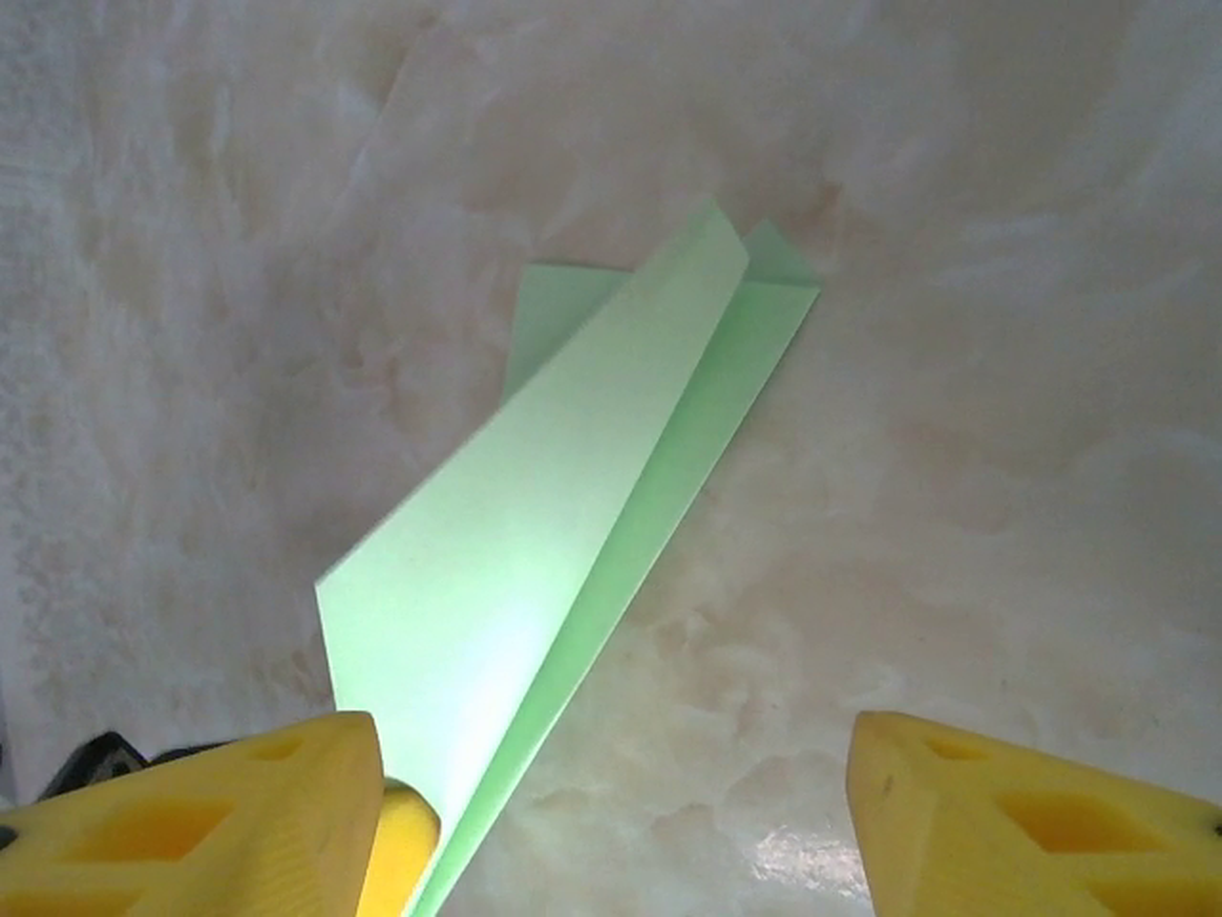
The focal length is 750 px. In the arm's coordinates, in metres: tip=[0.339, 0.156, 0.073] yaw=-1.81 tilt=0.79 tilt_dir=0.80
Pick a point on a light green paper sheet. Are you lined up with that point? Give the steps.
Light green paper sheet: pixel (468, 616)
Going straight down, the gripper lands at: (835, 633)
Gap right in the picture ~ -0.057 m
Gap up in the picture ~ 0.002 m
Picture right, in the arm's axes = (cos(yaw), sin(yaw)) = (cos(-1.81), sin(-1.81)) = (-0.237, -0.972)
Picture up, in the arm's axes = (-sin(yaw), cos(yaw)) = (0.972, -0.237)
Move = gap right * picture right + gap up * picture up = -0.057 * (-0.237, -0.972) + 0.002 * (0.972, -0.237) = (0.015, 0.055) m
New position = tip + move = (0.339, 0.156) + (0.015, 0.055) = (0.354, 0.211) m
Distance to move = sqrt(0.015**2 + 0.055**2) = 0.057 m
Lined up (within 0.02 m)? 0.057 >= 0.02, so no
